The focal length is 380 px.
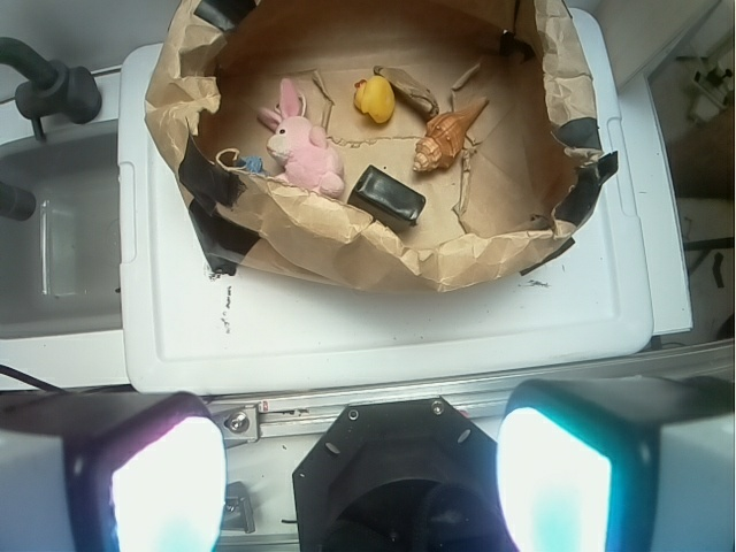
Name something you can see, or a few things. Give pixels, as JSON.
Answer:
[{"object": "white worktop", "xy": [380, 334]}]

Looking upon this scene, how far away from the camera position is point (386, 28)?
28.7 cm

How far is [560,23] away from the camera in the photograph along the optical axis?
0.20m

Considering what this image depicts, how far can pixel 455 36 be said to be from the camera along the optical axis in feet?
0.95
